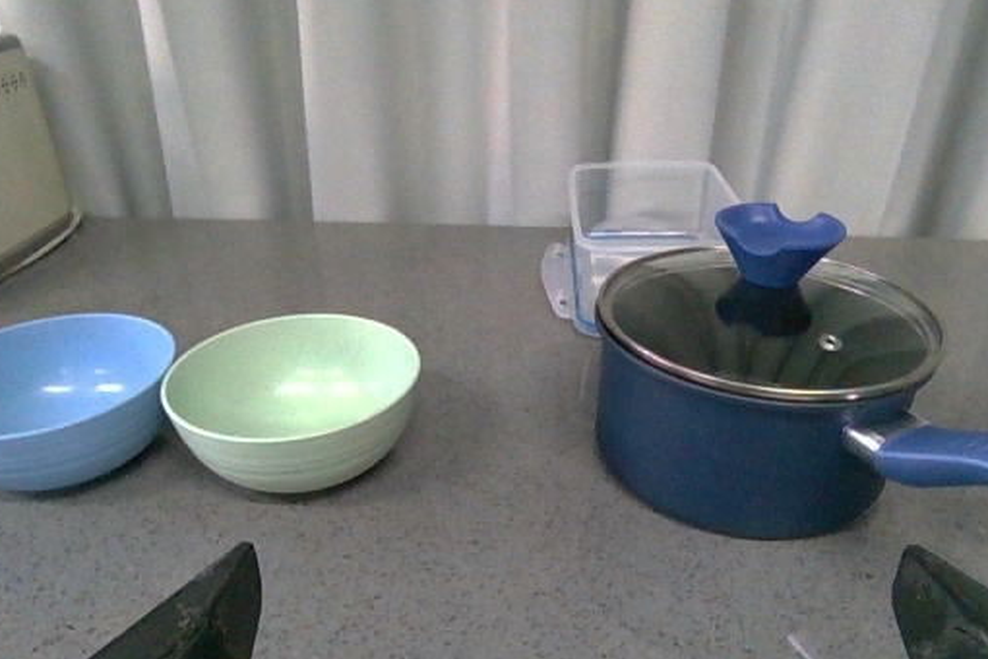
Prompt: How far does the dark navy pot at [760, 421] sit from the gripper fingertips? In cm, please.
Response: 26 centimeters.

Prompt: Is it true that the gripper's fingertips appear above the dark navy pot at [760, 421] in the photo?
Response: No.

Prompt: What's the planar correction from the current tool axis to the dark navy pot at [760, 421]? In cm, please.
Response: 10 centimeters right; 11 centimeters down.

